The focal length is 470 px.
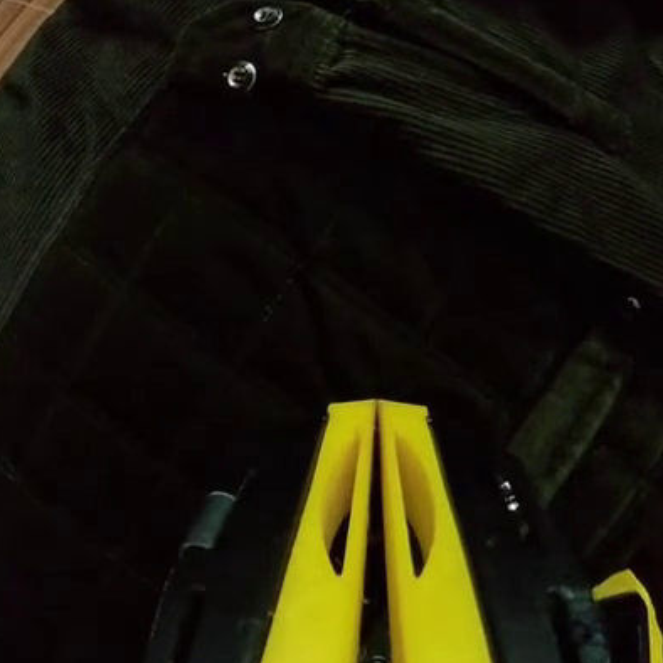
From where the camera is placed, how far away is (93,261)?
7.56 inches

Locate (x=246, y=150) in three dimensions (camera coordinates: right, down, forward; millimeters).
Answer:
(-36, -76, 193)

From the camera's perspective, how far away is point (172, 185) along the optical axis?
0.19 metres

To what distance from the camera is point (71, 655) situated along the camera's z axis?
0.582ft

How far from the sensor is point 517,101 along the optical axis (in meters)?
0.18

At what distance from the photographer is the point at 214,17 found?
0.18 m

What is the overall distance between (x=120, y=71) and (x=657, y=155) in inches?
9.82

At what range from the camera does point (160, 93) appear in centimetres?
19.9

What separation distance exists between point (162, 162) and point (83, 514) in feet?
0.51

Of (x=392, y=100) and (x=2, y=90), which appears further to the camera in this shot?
(x=2, y=90)

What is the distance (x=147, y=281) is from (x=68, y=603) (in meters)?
0.15

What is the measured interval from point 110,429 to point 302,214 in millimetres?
118

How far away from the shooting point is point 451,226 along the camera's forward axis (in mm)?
186

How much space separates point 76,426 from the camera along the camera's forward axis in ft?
0.61

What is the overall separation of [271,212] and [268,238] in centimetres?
1.1

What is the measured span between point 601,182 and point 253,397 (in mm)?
162

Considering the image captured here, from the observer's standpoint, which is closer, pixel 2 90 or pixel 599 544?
pixel 599 544

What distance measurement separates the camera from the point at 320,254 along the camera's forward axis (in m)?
0.19

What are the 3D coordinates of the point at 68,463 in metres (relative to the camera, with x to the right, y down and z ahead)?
(-0.117, 0.053, 0.185)

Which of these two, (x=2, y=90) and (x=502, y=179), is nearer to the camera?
(x=502, y=179)

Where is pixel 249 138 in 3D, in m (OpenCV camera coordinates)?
(-0.035, -0.082, 0.193)
